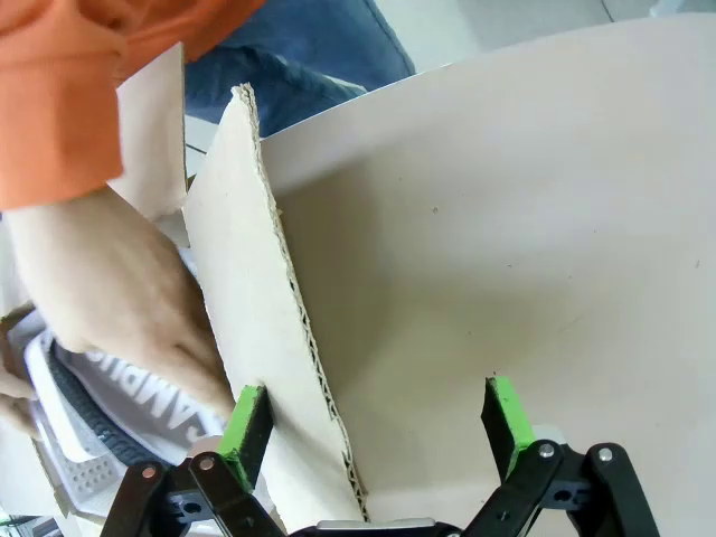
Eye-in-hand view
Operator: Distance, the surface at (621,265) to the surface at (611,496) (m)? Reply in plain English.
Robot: A string stretched from the surface at (621,265) to the surface at (611,496) would measure 0.202 m.
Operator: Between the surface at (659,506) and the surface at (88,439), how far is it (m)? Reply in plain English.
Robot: The vector from the surface at (88,439) to the surface at (659,506) has a length of 0.485 m.
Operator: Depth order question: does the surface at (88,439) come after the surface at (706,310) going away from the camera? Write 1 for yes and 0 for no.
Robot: 1
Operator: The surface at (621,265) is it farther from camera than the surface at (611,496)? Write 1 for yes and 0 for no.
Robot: 1
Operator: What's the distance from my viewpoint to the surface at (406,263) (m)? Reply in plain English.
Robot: From the lens, the surface at (406,263) is about 0.277 m away.
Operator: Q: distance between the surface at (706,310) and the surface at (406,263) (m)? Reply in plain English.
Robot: The distance separating the surface at (706,310) and the surface at (406,263) is roughly 0.224 m.
